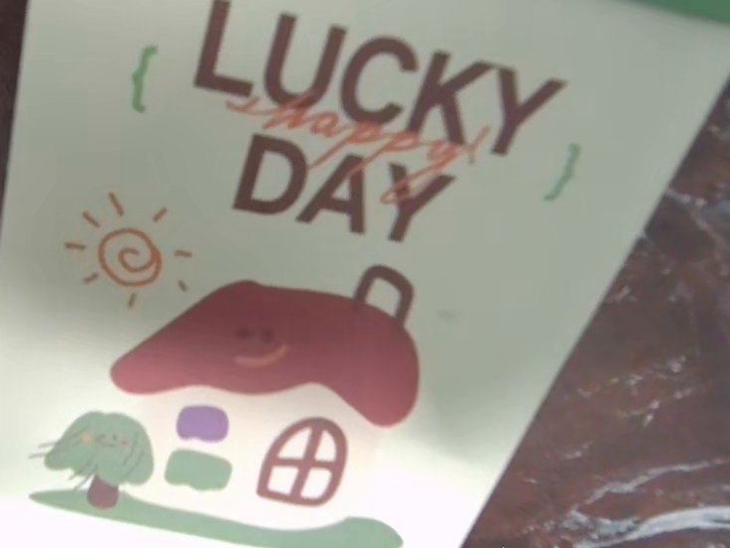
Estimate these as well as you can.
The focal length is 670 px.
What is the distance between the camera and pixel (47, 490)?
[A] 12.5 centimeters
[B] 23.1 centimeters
A
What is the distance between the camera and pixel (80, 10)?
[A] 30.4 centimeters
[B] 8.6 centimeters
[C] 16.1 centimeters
B
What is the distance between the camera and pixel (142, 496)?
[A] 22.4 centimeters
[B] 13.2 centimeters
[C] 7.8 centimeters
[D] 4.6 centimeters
B
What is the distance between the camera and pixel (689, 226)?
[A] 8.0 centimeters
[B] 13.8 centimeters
B
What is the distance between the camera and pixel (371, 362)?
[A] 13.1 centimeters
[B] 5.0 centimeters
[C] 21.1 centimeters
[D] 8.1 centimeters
A
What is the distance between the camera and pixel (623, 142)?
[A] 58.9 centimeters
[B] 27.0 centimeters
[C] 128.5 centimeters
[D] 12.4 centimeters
D
